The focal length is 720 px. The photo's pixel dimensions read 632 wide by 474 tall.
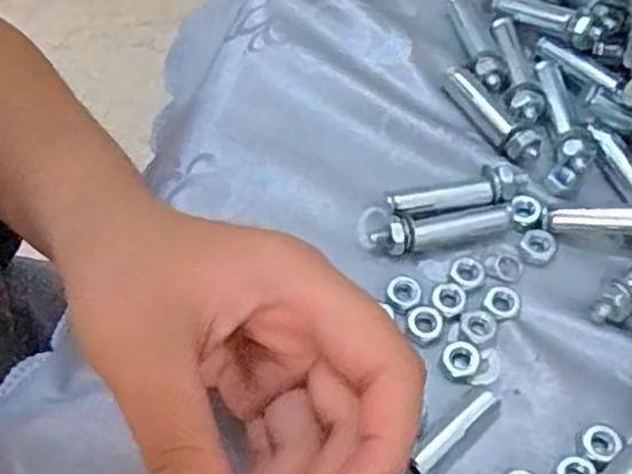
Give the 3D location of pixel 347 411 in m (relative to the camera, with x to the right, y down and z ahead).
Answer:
(0.009, 0.047, 0.193)

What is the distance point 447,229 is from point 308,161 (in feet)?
0.21

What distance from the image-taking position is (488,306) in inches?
10.57

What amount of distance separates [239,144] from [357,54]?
0.07m

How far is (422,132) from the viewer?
30.6 cm

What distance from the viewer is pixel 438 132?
0.31m

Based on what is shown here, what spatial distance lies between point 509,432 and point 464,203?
3.52 inches

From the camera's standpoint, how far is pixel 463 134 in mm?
308

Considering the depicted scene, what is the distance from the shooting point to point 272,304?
0.19 meters

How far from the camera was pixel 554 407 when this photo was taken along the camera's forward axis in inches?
9.90

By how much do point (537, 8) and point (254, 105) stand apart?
13.3 centimetres

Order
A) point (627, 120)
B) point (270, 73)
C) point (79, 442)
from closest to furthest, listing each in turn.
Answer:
point (79, 442) < point (627, 120) < point (270, 73)

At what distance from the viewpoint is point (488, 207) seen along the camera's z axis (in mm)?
284

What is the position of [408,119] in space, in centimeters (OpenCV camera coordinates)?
(3.9, -5.0, 31.1)

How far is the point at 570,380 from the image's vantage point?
0.26 meters

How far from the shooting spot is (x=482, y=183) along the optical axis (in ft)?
0.94

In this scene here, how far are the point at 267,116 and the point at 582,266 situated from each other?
0.470ft

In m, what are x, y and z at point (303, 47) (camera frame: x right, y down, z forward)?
(-0.006, -0.086, 0.330)

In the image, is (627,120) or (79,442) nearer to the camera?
(79,442)

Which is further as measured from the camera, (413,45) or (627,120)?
(413,45)

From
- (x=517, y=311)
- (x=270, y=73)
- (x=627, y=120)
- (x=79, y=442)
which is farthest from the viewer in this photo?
(x=270, y=73)

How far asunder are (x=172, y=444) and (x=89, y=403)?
8.8 cm

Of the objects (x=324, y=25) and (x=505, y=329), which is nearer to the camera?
(x=505, y=329)
